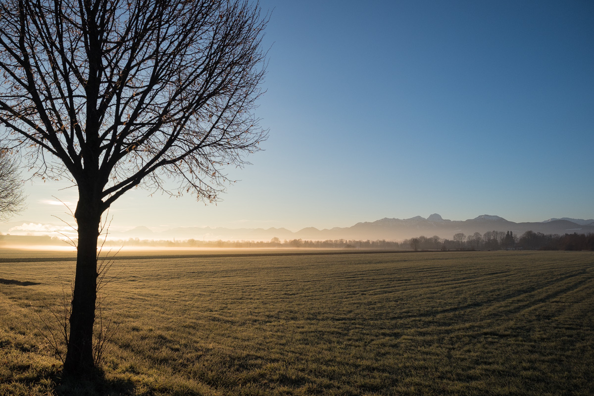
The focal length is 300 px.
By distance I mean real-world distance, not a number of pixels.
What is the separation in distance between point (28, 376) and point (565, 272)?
159ft

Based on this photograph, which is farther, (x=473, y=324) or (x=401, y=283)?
(x=401, y=283)

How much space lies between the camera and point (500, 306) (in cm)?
1733

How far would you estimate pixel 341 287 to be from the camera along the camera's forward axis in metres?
24.0

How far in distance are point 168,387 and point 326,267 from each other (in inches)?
1485

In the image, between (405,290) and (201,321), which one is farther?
(405,290)

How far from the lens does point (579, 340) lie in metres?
11.2

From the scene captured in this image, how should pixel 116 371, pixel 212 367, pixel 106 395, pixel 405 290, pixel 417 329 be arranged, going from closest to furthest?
pixel 106 395
pixel 116 371
pixel 212 367
pixel 417 329
pixel 405 290

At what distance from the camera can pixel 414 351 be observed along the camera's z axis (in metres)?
9.77

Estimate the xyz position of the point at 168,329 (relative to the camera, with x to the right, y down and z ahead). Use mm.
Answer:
(-4676, 4803, 11039)

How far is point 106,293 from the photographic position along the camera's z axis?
1872 centimetres

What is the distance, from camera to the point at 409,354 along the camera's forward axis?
950 cm

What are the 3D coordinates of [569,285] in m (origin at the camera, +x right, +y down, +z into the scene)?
(23.10, 7.43, 25.66)

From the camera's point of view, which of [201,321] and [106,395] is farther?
[201,321]

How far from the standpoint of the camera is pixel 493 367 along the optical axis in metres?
8.55

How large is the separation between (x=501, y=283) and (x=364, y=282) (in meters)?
11.8

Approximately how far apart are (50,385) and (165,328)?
594cm

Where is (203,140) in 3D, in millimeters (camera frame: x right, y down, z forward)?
(-2280, -1390, 7371)

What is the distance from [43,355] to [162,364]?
262 centimetres

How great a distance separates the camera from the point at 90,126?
616cm

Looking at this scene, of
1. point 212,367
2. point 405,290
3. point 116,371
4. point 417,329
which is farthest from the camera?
point 405,290

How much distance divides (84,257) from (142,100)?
3.38 metres

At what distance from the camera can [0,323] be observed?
9781mm
